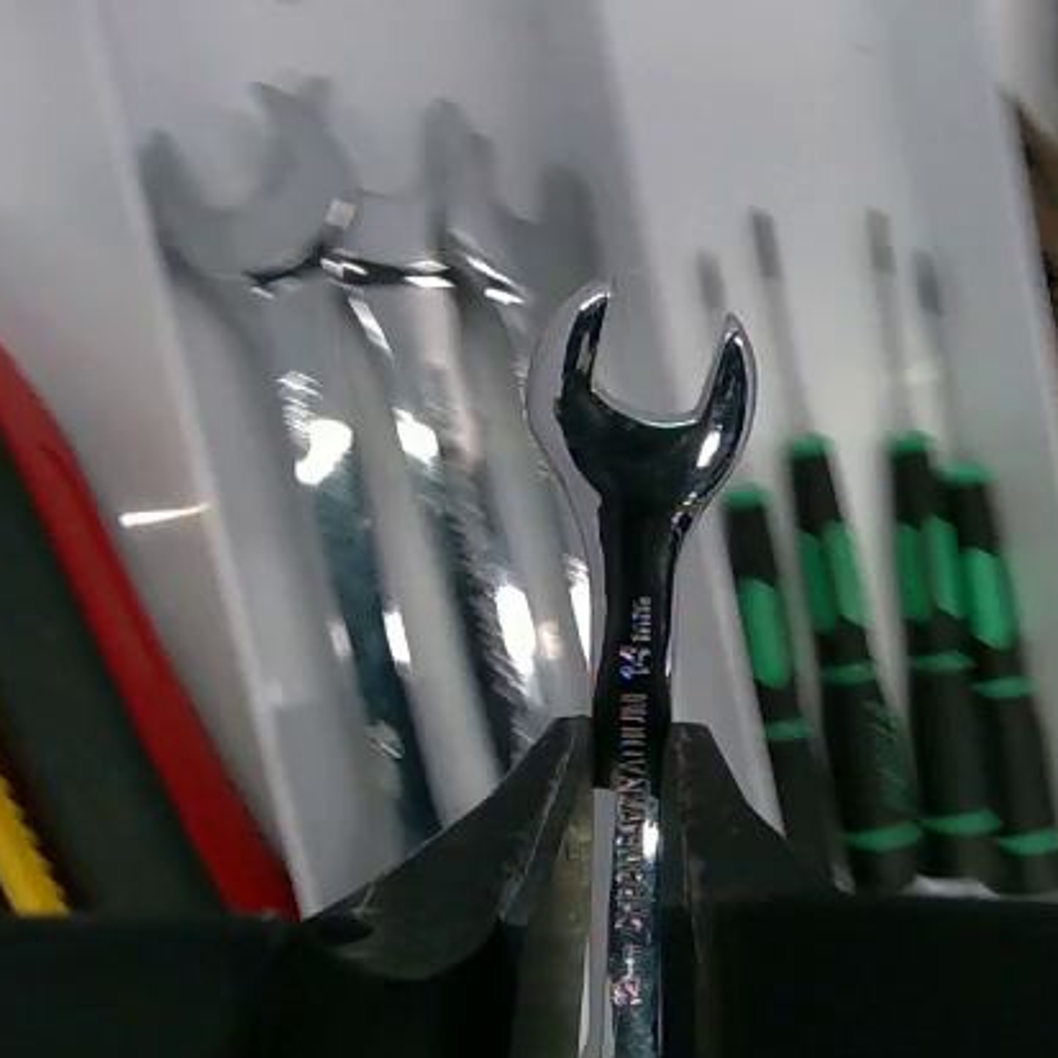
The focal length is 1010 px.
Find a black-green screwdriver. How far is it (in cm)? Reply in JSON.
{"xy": [946, 741], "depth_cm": 21.5}
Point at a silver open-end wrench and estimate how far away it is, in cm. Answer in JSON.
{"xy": [639, 475], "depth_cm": 13.2}
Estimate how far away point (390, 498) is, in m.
0.19
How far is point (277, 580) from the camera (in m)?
0.18
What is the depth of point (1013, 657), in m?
0.22
